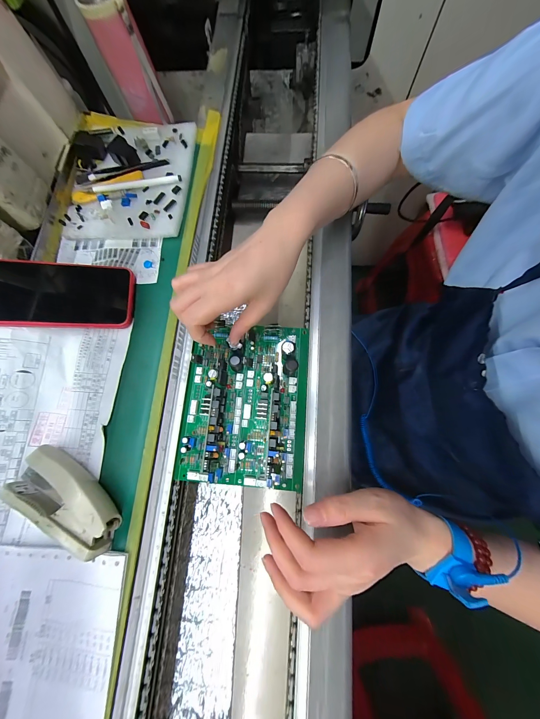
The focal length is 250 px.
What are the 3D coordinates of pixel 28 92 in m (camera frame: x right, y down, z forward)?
(-0.359, -0.397, 0.376)

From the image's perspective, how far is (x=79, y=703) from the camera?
0.694 ft

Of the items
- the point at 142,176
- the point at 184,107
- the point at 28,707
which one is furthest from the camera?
the point at 184,107

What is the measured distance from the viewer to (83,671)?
0.710 ft

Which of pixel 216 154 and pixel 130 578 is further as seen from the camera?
pixel 216 154

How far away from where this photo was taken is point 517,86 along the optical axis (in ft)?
0.594

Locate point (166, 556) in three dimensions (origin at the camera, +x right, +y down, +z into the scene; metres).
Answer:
(-0.104, 0.199, 0.254)

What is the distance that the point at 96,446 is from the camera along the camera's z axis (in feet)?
0.876

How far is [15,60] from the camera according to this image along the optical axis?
1.162 ft

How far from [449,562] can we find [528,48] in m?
0.379

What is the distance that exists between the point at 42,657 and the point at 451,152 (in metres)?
0.584

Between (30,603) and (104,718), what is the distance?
0.377 ft

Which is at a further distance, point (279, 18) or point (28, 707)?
point (279, 18)

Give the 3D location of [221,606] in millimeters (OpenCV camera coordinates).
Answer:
(-62, 313, 318)

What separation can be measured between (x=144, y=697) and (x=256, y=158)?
0.774 metres

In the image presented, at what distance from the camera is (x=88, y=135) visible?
0.348 meters

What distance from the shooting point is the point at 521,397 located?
0.698ft

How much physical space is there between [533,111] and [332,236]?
16.9 centimetres

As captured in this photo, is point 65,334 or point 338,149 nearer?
point 338,149

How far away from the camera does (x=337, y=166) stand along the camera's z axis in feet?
0.783

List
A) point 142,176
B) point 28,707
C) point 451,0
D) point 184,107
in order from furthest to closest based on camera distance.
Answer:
point 184,107, point 451,0, point 142,176, point 28,707

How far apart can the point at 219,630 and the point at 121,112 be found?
1024 millimetres

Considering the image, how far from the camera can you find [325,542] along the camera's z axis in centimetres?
16.8
